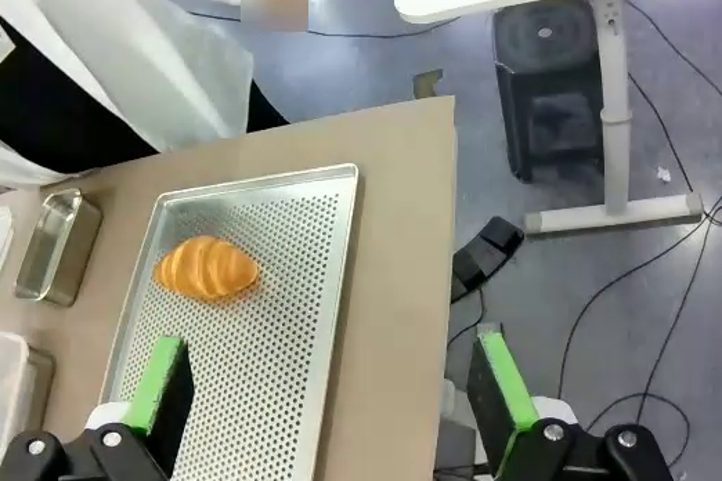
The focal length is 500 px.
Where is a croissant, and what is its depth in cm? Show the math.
Pixel: (206, 268)
Edge pixels: (195, 298), (218, 240)
Apparent size = √((218 - 195)² + (298 - 240)²) = 62 px
Real size ≈ 6.8 cm
Distance from the camera = focal length × real size / apparent size = 500 × 6.8 / 62 = 54.8 cm
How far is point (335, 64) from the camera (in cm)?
203.3
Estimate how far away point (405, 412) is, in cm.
38.7
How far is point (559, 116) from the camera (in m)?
1.130
